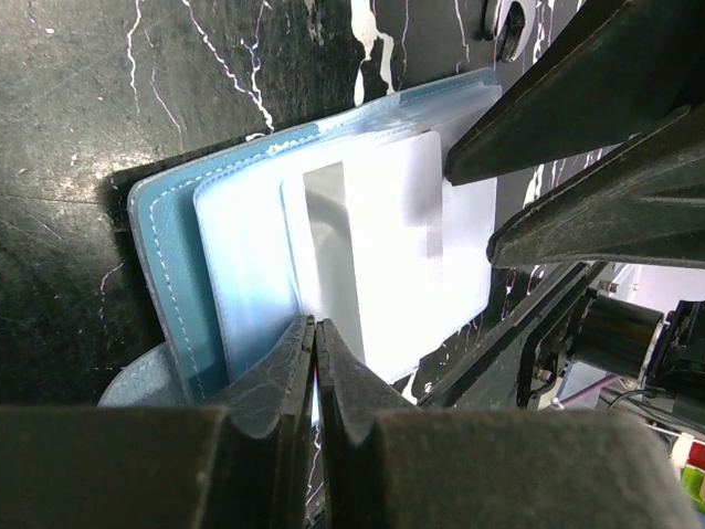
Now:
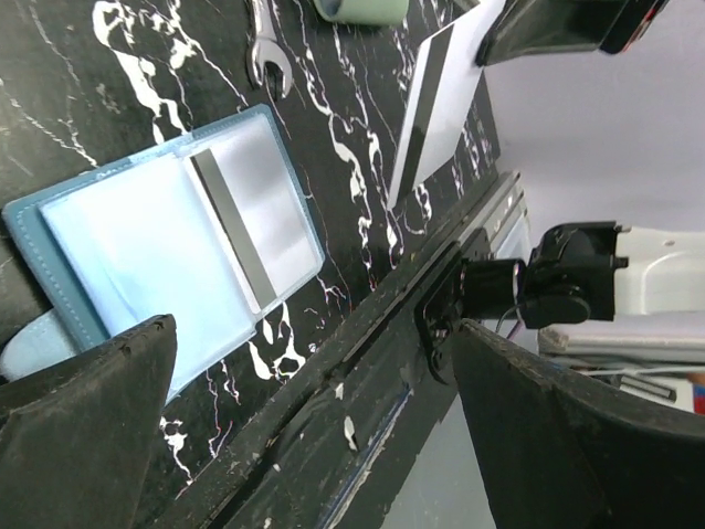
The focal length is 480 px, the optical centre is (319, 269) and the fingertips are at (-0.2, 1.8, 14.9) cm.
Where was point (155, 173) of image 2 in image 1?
[350, 160]
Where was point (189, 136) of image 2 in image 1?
[395, 99]
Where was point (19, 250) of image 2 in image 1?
[140, 258]
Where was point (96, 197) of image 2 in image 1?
[261, 187]
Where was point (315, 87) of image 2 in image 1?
[540, 51]
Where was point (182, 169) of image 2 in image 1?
[383, 162]
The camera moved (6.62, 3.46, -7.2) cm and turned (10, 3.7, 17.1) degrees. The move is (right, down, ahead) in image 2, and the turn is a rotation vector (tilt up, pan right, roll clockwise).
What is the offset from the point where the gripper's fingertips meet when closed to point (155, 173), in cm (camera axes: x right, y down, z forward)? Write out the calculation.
In image 1: (350, 160)
Lens distortion: small
With the camera's turn undone = (350, 160) rotated by (-10, -3.7, -17.1) degrees = (299, 245)
Disparity in x = 299 - 155 = 144 px
Pixels from centre = 299 - 319 = -20 px
Depth = (focal length * move right - pixels from centre * move ahead) / disparity = (480 * 6.62 - (-20) * (-7.2)) / 144 = (3177.6 - 144) / 144 = 3033.6 / 144 = 21.1 cm
Right of the camera = (x - centre x) * depth / focal length = (155 - 319) * 21.1 / 480 = -7.2 cm
Down from the camera = (y - centre y) * depth / focal length = (173 - 269) * 21.1 / 480 = -4.2 cm
Offset = (right, down, depth) - fingertips = (-7.2, -4.2, 21.1) - (-0.2, 1.8, 14.9) = (-7.0, -6.0, 6.2) cm
Between the fingers? no
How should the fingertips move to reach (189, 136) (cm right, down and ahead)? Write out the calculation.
In image 1: (395, 99)
Lens distortion: small
With the camera's turn undone = (395, 99) rotated by (-10, -3.7, -17.1) degrees = (323, 179)
Disparity in x = 323 - 189 = 134 px
Pixels from centre = 323 - 319 = 4 px
Depth = (focal length * move right - pixels from centre * move ahead) / disparity = (480 * 6.62 - 4 * (-7.2)) / 134 = (3177.6 - (-28.8)) / 134 = 3206.4 / 134 = 23.9 cm
Right of the camera = (x - centre x) * depth / focal length = (189 - 319) * 23.9 / 480 = -6.5 cm
Down from the camera = (y - centre y) * depth / focal length = (136 - 269) * 23.9 / 480 = -6.6 cm
Offset = (right, down, depth) - fingertips = (-6.5, -6.6, 23.9) - (-0.2, 1.8, 14.9) = (-6.3, -8.4, 9.0) cm
Between the fingers? no
